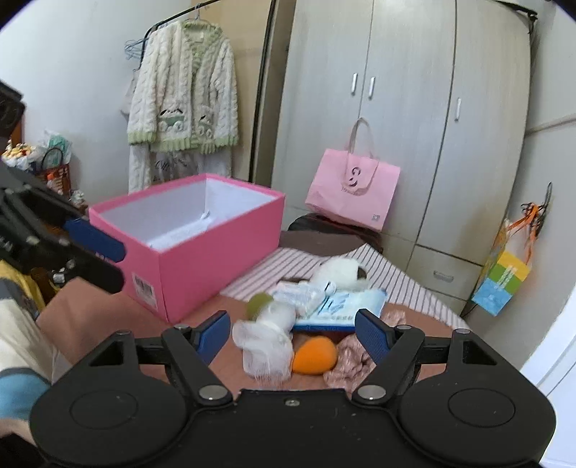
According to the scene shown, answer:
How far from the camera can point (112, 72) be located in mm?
1037

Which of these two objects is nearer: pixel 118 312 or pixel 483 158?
pixel 118 312

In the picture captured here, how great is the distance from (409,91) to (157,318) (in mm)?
1082

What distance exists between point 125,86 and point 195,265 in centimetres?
160.3

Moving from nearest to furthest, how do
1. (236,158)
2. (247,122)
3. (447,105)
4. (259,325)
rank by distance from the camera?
(259,325)
(447,105)
(247,122)
(236,158)

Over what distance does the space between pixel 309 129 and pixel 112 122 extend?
1.203m

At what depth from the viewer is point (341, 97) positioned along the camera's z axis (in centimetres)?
94.8

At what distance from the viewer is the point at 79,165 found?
44.95 inches

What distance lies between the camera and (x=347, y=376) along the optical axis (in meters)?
0.265

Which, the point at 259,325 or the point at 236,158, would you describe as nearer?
the point at 259,325

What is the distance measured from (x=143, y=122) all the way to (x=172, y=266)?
3.065 ft

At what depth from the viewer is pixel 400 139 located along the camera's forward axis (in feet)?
3.034

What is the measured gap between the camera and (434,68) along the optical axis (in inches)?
29.22

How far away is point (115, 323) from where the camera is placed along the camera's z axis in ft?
0.953

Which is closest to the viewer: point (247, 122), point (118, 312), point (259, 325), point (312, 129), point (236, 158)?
point (259, 325)

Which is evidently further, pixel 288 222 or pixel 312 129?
pixel 288 222

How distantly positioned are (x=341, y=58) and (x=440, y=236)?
0.848 metres

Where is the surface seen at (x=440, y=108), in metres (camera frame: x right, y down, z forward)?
(0.570, -0.561, 0.805)

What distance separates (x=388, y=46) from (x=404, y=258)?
2.997 ft

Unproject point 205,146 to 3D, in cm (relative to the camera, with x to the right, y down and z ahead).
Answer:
(-41.4, -52.0, 117.5)

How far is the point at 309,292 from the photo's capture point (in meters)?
0.334

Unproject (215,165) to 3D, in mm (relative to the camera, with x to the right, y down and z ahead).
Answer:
(-406, -478, 1340)

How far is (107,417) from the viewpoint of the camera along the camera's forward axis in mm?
41
